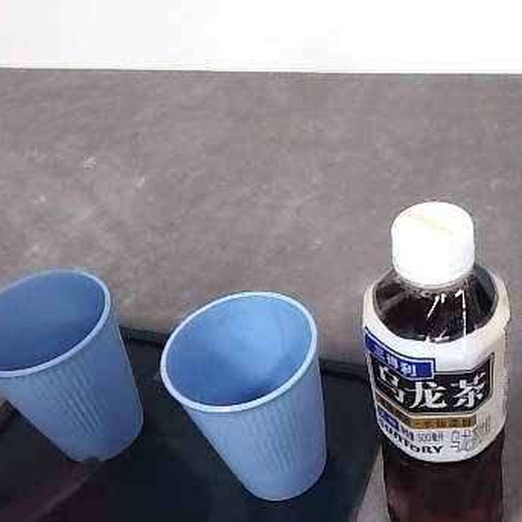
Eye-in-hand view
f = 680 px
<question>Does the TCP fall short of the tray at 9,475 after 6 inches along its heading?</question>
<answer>Yes</answer>
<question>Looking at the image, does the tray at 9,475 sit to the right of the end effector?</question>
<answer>No</answer>
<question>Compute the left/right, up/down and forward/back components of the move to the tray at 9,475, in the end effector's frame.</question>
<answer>8.4 inches left / 7.4 inches down / 10.9 inches forward</answer>
